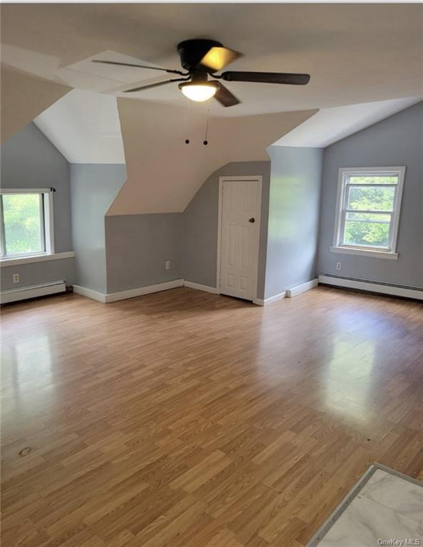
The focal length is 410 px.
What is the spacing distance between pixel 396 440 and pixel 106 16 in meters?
3.09

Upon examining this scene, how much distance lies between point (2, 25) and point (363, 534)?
3228 mm

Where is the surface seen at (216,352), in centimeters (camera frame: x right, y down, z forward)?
(5, 80, 412)

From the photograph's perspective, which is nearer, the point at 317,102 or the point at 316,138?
the point at 317,102

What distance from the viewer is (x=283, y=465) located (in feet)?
8.21

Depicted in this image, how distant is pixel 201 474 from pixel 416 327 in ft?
12.0

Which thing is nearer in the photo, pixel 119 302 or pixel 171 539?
pixel 171 539

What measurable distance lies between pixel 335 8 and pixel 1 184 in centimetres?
456

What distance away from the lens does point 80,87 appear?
3.56m

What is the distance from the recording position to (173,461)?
2521 millimetres

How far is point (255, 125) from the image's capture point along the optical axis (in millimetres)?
4914

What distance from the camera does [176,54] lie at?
265 cm

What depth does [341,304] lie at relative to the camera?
586 centimetres

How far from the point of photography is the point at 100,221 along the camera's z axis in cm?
550

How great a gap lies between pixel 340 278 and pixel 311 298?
0.87 m

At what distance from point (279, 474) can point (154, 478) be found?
0.73 m

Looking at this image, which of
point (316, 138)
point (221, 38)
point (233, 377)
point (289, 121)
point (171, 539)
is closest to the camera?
point (171, 539)

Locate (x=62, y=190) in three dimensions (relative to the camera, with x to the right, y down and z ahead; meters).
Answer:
(-2.12, -1.18, 5.81)

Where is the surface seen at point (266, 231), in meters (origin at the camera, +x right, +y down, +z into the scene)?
(0.75, -0.57, 5.54)

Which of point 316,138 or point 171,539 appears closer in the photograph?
point 171,539

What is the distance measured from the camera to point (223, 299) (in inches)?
237

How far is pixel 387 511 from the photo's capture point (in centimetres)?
217

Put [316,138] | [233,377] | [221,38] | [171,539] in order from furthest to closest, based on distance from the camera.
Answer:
[316,138]
[233,377]
[221,38]
[171,539]
